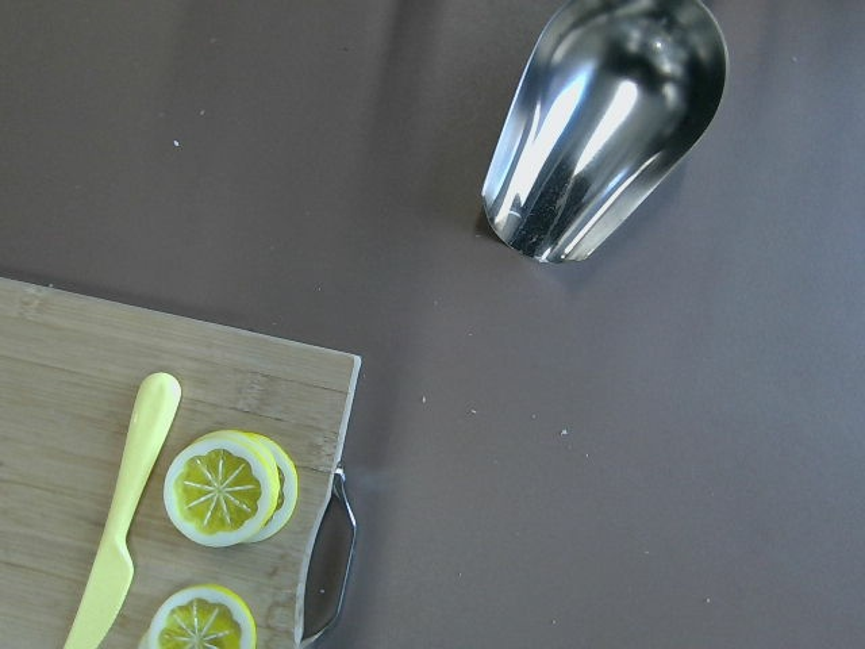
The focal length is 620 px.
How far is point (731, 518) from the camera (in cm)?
34.5
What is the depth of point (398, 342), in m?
0.356
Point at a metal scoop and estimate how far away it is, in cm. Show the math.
Pixel: (619, 88)
Opposite edges: (518, 87), (681, 157)
Size in the image = √((681 - 518)² + (157 - 87)²) = 177 px
Real size ≈ 9.1 cm
Depth = focal length · real size / size in the image = 620 · 9.1 / 177 = 31.9 cm
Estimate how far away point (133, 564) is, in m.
0.341
